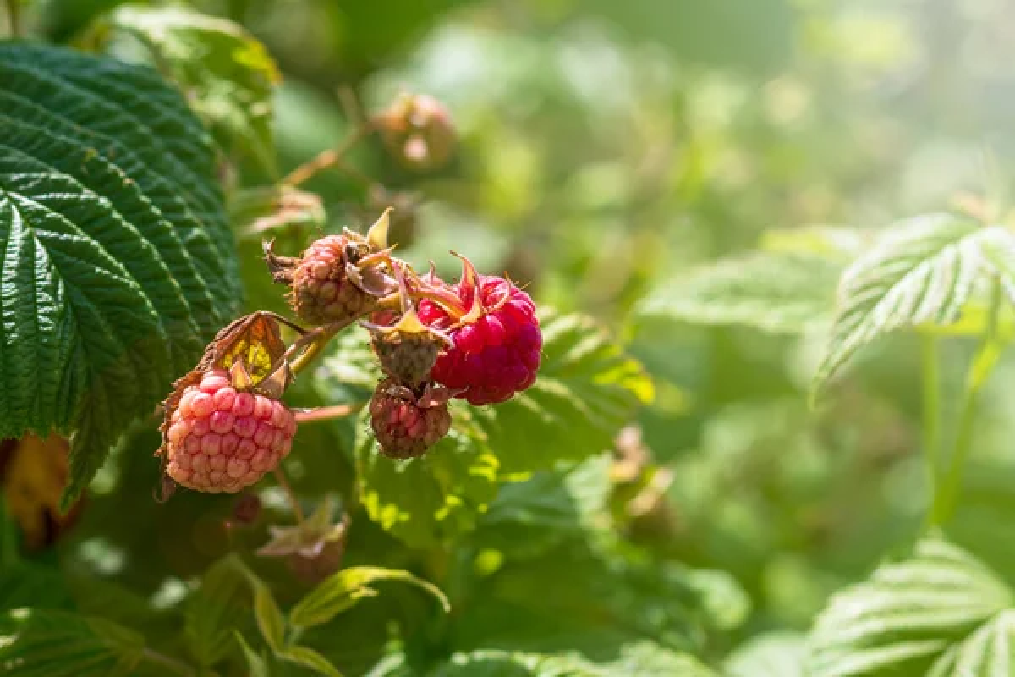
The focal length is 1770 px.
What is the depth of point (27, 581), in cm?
31.0
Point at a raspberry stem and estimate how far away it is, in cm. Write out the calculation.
Location: (312, 344)
Endpoints: (290, 363), (352, 319)
Span in the image = √((352 - 290)² + (363 - 319)²) = 76 px
True span ≈ 1.1 cm
Distance = focal length × true span / span in the image = 1770 × 1.1 / 76 = 25.6 cm
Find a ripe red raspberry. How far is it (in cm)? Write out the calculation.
Location: (225, 435)
Endpoints: (166, 451), (295, 418)
Span in the image = √((295 - 166)² + (451 - 418)²) = 133 px
True span ≈ 1.8 cm
Distance = focal length × true span / span in the image = 1770 × 1.8 / 133 = 24.0 cm
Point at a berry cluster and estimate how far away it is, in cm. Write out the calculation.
Location: (337, 298)
Endpoints: (164, 474), (466, 261)
Span in the image = √((466 - 164)² + (474 - 261)²) = 370 px
True span ≈ 5.2 cm
Distance = focal length × true span / span in the image = 1770 × 5.2 / 370 = 24.9 cm
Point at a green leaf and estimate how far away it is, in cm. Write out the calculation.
Location: (498, 432)
Endpoints: (362, 493), (640, 368)
Span in the image = √((640 - 362)² + (493 - 368)²) = 305 px
True span ≈ 5.0 cm
Distance = focal length × true span / span in the image = 1770 × 5.0 / 305 = 29.0 cm
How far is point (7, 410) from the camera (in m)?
0.25
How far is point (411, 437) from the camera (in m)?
0.25
